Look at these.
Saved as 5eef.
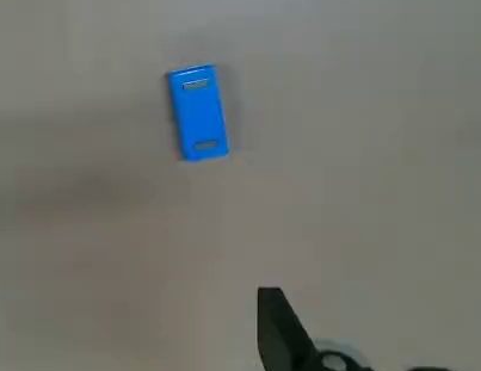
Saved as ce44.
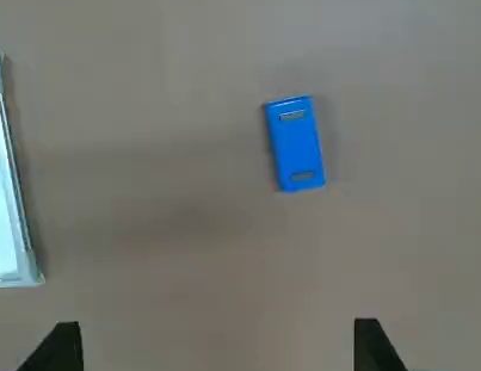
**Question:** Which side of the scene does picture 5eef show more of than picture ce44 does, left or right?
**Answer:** Right

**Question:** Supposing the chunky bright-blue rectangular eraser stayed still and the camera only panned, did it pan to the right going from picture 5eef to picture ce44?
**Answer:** No

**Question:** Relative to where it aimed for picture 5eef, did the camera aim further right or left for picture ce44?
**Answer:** Left

